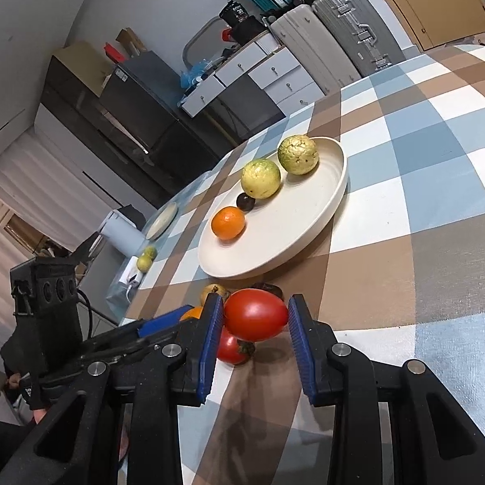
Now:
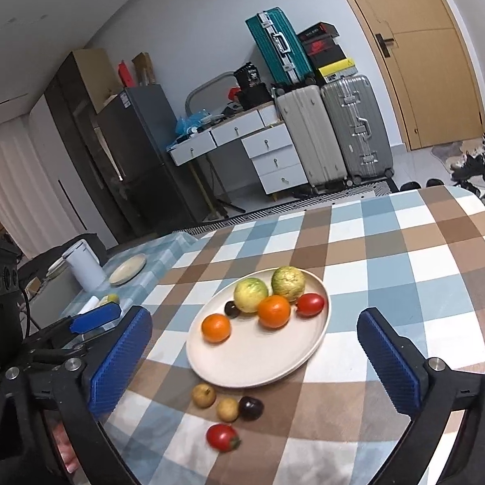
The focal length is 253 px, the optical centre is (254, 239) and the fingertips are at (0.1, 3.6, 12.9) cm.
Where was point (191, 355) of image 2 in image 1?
[202, 259]
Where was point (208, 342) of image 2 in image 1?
[222, 242]
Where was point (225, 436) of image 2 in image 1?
[232, 340]
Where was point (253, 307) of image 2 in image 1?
[263, 188]
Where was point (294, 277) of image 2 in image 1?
[301, 141]
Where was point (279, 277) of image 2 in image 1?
[284, 146]
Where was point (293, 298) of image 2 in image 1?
[306, 164]
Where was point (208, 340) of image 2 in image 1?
[222, 239]
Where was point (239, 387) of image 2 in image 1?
[252, 272]
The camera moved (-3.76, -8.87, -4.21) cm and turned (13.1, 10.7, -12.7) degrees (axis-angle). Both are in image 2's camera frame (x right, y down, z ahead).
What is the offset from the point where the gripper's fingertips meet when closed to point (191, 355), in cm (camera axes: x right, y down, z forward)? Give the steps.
In image 1: (202, 259)
Lens distortion: too large to triangulate
Depth ≈ 30.5 cm
Right of the camera ≈ -8.4 cm
Down from the camera ≈ 15.4 cm
Offset = (right, down, depth) - fingertips = (-8.4, 15.4, 30.5) - (0.1, 3.6, 12.9) = (-8.5, 11.8, 17.6) cm
Between the fingers? no
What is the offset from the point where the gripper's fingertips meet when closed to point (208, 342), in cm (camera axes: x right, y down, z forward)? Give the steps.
In image 1: (222, 242)
Lens distortion: too large to triangulate
Depth ≈ 34.1 cm
Right of the camera ≈ -6.6 cm
Down from the camera ≈ 14.9 cm
Offset = (right, down, depth) - fingertips = (-6.6, 14.9, 34.1) - (0.1, 3.6, 12.9) = (-6.7, 11.3, 21.2) cm
Between the fingers? no
